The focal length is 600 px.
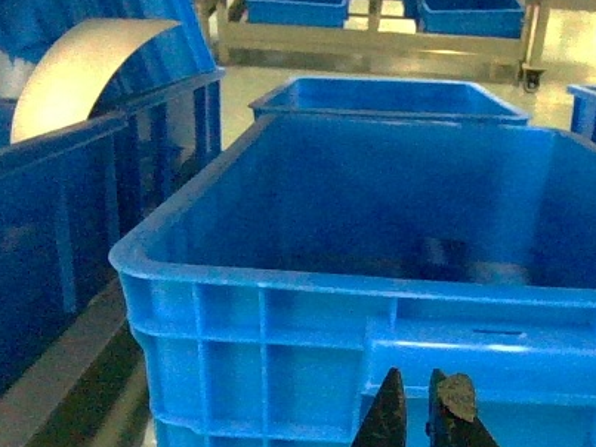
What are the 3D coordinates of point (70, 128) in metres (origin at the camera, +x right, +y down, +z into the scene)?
(-0.187, -0.079, 0.528)

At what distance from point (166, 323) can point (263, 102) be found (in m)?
0.527

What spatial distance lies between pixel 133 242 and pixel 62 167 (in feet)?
0.899

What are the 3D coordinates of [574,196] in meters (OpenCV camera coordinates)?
(0.259, -0.026, 0.539)

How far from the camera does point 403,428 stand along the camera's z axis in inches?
3.26

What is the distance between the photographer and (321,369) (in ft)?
0.819

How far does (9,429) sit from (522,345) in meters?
0.312

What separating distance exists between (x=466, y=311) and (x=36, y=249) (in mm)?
365

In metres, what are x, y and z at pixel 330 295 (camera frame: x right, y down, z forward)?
(0.013, 0.029, 0.236)

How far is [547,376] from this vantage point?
0.726 feet

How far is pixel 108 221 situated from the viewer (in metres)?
0.616

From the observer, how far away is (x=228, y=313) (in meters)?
0.245

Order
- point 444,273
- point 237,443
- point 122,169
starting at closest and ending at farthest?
point 237,443, point 444,273, point 122,169

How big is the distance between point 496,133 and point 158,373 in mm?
465

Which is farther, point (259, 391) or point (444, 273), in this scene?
point (444, 273)

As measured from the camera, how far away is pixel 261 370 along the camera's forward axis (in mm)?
252

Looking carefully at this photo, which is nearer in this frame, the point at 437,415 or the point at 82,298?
the point at 437,415

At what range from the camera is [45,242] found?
49.4 centimetres

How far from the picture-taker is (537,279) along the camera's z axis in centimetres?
60.9

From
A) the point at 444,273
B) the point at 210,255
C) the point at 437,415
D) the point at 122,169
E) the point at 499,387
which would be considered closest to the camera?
the point at 437,415

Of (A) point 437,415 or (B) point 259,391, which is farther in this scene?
(B) point 259,391

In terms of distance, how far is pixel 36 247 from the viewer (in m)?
0.482

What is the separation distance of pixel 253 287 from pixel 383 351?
0.185 ft
